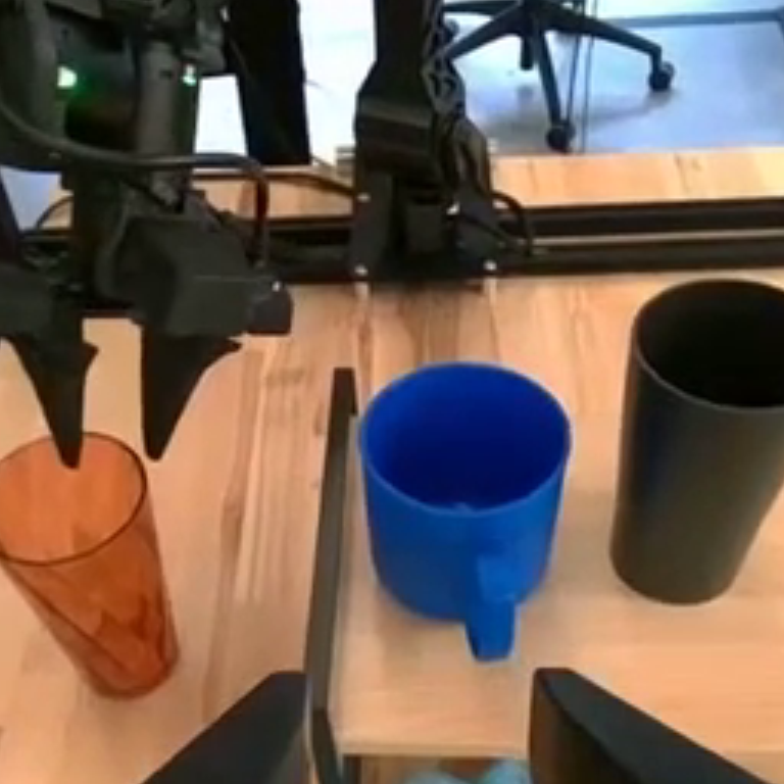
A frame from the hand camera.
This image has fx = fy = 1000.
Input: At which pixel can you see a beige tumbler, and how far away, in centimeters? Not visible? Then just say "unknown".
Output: unknown
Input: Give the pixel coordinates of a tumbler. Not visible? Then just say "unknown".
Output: <84, 561>
